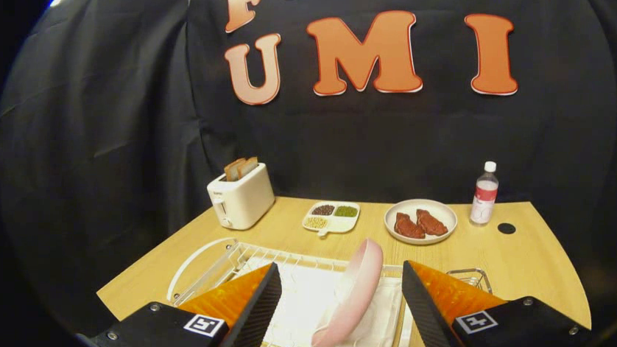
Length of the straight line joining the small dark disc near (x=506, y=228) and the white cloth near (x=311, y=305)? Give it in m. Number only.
0.520
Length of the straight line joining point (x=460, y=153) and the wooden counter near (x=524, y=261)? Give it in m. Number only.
0.419
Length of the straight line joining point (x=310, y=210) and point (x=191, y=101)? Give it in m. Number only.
0.831
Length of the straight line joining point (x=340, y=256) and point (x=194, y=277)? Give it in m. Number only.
0.368
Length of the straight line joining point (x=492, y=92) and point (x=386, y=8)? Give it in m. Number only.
0.430
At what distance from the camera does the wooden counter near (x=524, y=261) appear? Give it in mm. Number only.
332
